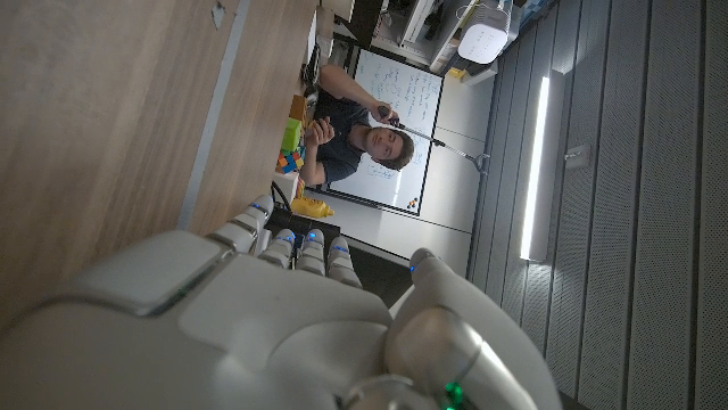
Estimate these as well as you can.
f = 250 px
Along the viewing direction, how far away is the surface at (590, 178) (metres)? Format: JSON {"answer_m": 1.49}
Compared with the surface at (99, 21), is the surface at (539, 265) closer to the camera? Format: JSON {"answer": false}
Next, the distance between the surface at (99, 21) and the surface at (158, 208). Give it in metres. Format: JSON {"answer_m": 0.10}
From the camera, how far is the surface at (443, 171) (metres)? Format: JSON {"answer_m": 2.53}
